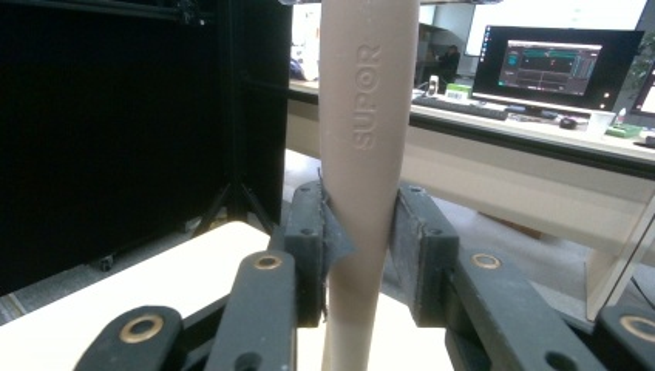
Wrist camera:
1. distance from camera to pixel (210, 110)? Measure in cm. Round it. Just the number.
128
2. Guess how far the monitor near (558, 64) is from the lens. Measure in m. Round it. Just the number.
1.41
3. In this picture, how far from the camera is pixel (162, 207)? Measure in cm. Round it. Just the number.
129
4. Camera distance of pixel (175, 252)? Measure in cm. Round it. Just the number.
57
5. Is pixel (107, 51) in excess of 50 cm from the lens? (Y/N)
Y
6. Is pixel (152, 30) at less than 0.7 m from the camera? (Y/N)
N
